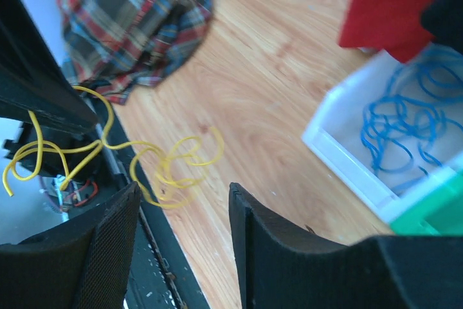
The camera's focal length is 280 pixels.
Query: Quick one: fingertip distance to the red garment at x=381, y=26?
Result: 7.9 inches away.
